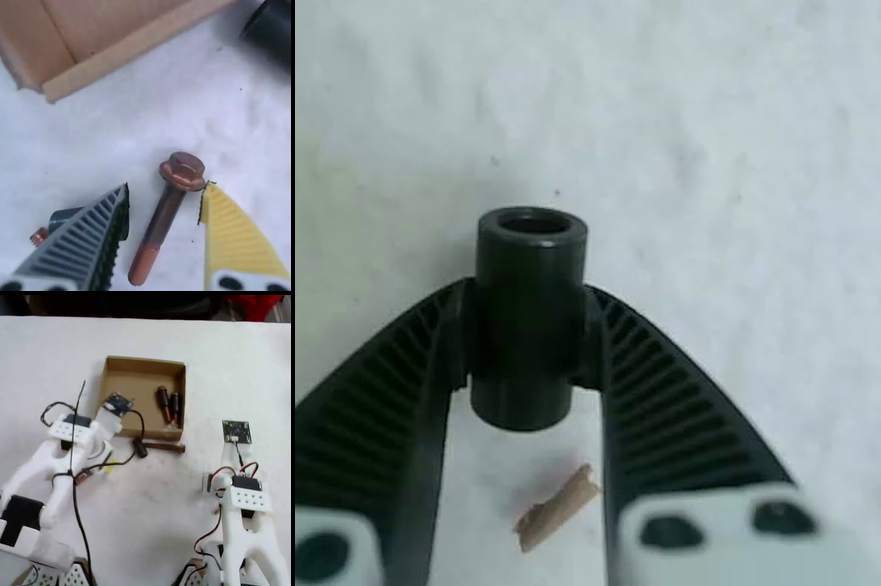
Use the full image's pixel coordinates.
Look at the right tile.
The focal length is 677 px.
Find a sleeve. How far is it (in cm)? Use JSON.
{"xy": [530, 256], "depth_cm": 11.0}
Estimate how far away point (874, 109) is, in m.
0.13
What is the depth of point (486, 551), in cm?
14.1
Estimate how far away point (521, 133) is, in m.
0.13
